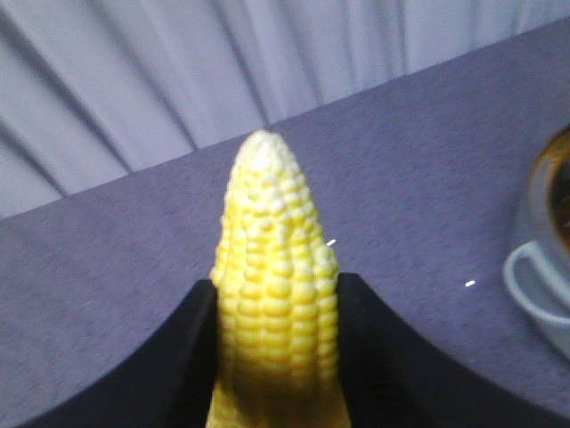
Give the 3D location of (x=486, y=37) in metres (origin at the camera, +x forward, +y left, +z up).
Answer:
(0.688, -0.326, 0.246)

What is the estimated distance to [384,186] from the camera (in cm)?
58.2

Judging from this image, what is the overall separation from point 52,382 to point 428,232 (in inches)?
19.30

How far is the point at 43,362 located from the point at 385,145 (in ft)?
1.751

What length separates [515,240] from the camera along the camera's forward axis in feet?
1.281

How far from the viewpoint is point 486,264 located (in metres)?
0.482

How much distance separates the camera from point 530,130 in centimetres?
57.2

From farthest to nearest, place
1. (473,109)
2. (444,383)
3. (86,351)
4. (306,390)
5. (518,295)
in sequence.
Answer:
(473,109), (86,351), (518,295), (306,390), (444,383)

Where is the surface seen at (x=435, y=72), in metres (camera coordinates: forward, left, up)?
(0.691, -0.249, 0.192)

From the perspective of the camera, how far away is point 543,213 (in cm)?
35.5

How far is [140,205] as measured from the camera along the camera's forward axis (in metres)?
0.694

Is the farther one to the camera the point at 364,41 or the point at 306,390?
the point at 364,41

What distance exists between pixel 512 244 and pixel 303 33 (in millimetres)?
398

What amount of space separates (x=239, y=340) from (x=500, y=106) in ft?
2.028

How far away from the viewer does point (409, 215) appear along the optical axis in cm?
54.6

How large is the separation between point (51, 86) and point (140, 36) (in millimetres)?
143

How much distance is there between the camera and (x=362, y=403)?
3.73 inches

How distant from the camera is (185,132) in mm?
721

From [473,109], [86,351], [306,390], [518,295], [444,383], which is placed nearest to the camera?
[444,383]

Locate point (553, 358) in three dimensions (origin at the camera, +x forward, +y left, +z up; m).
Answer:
(0.409, -0.255, -0.149)

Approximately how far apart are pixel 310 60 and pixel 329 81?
2.03 inches

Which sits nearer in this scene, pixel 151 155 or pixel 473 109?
pixel 473 109
